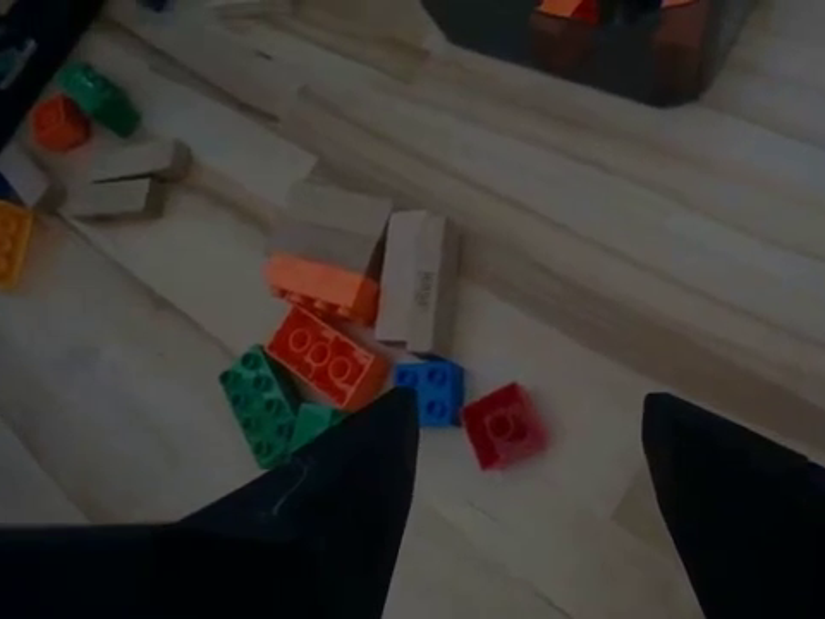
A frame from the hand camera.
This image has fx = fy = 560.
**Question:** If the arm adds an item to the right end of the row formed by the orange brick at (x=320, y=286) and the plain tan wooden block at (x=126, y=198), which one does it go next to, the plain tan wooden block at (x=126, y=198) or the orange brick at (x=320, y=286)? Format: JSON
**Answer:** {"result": "the orange brick"}

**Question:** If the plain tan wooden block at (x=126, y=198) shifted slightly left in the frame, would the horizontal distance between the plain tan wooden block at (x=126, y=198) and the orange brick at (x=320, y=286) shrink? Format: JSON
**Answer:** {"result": "no"}

